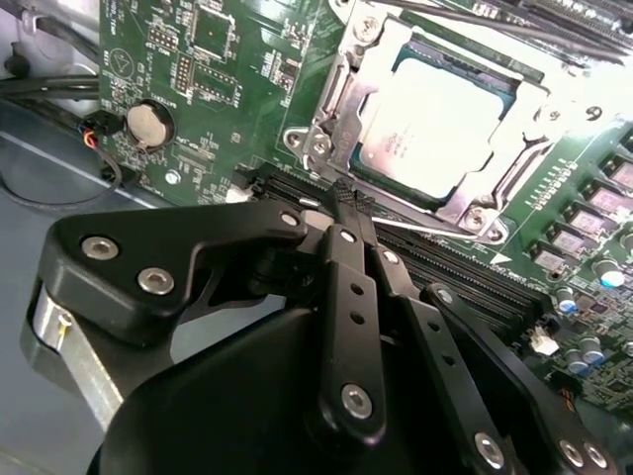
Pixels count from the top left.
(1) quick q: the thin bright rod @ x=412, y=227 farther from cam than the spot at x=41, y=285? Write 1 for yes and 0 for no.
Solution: 1
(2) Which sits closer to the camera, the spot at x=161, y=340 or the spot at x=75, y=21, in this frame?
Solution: The spot at x=161, y=340
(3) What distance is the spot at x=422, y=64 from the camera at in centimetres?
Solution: 13.2 centimetres
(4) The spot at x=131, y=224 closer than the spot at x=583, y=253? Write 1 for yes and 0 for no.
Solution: 1
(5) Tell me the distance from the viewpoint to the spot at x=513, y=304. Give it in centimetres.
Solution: 17.6 centimetres
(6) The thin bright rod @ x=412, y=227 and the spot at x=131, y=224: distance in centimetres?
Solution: 12.2 centimetres
